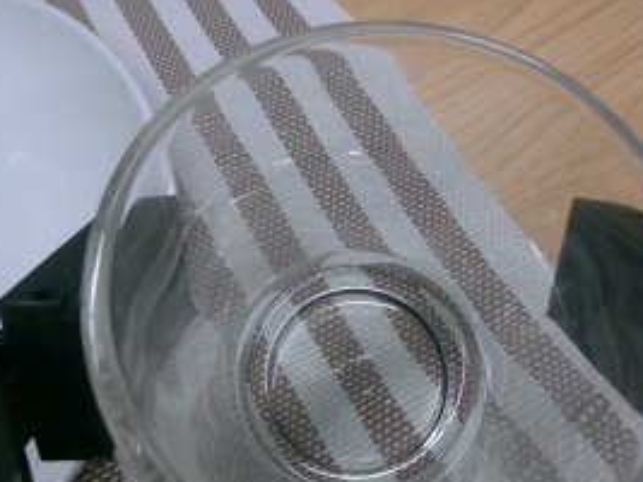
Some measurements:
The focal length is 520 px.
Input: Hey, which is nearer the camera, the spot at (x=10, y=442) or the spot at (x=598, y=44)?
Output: Between the spot at (x=10, y=442) and the spot at (x=598, y=44), the one that comes first in depth is the spot at (x=10, y=442).
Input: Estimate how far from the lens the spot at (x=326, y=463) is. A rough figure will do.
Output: The range from the camera to the spot at (x=326, y=463) is 124 mm.
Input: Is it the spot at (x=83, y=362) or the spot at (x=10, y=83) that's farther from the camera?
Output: Comparing the spot at (x=83, y=362) with the spot at (x=10, y=83), the object at greater depth is the spot at (x=10, y=83).
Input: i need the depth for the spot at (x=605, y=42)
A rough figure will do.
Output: The camera depth at the spot at (x=605, y=42) is 192 mm.
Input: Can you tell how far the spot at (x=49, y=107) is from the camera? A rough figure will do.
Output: The camera depth at the spot at (x=49, y=107) is 173 mm.
